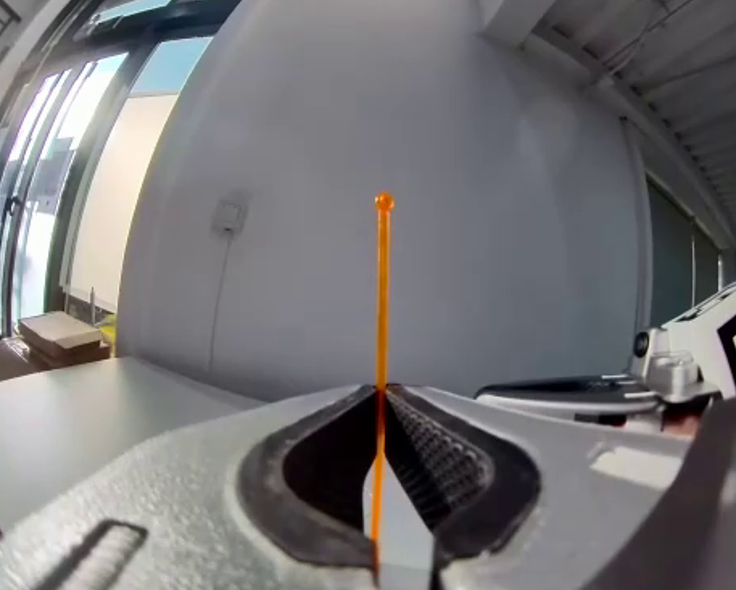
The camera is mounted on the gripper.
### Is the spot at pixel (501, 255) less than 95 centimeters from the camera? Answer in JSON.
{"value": true}

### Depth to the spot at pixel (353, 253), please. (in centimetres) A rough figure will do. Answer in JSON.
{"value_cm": 71}

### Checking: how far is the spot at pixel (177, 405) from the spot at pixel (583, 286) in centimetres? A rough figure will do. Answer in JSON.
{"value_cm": 144}

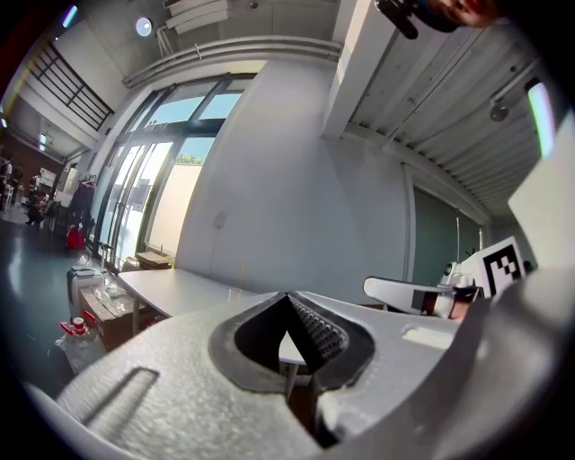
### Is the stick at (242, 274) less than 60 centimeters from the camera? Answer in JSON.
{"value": false}

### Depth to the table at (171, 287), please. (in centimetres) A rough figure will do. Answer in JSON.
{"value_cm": 60}

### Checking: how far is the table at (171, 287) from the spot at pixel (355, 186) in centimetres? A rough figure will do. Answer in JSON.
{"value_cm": 170}

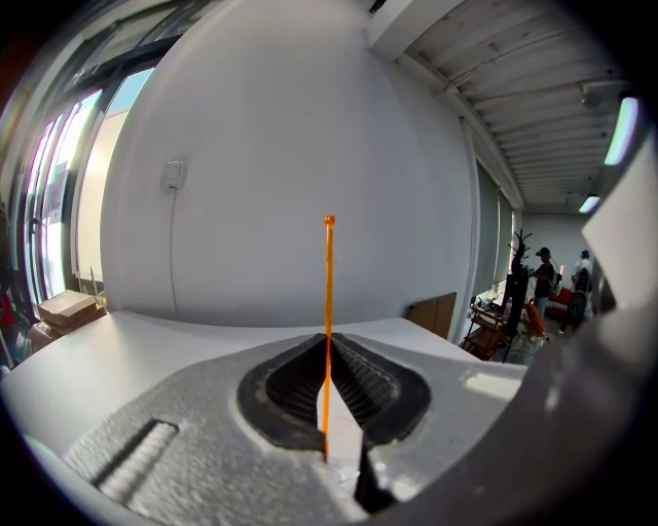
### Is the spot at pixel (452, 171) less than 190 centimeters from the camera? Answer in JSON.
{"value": true}

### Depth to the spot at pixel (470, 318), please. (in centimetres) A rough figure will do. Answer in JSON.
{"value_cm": 135}

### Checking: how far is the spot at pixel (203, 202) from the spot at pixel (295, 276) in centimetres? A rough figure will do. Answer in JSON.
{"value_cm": 42}

